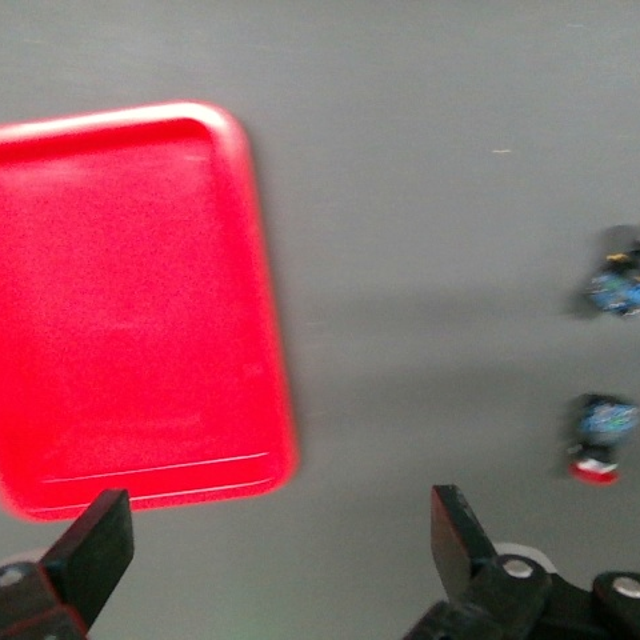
Prompt: State the distance between the gripper fingertips and the tray near <266, 334>. I need it in meters. Round it.
Response: 0.27 m

